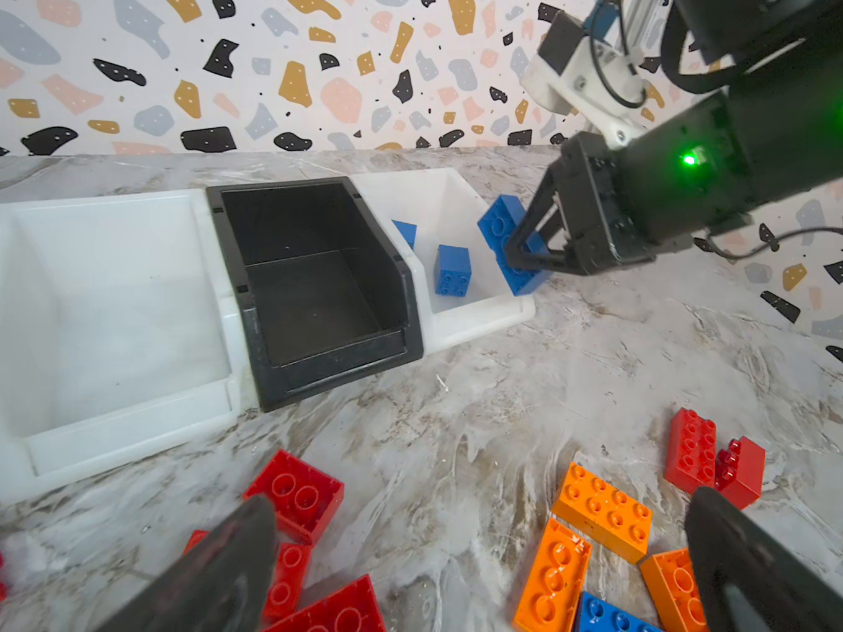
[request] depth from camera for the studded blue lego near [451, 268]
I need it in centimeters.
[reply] 41.9 cm.
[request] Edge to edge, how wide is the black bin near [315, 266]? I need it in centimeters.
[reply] 11.6 cm.
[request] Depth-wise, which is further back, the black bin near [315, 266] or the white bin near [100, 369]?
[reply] The black bin.
